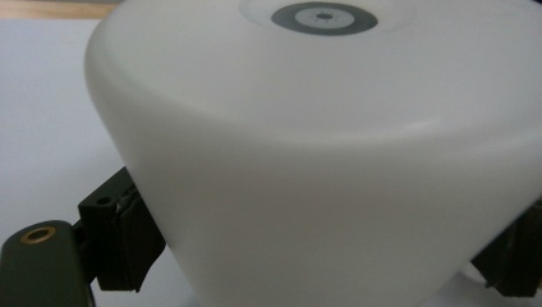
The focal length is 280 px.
For the log: distance between the spot at pixel <32, 22> and the spot at pixel <31, 45> in cm? -> 4.5
camera to the spot at pixel <69, 65> distance pls
(Unit: cm) -> 24.4
I need to know: is the spot at pixel <32, 22> nearer the camera than the spot at pixel <17, 164> is? -> nope
What depth would a depth sensor at the camera report for the spot at pixel <31, 45> in cm? -> 24.6
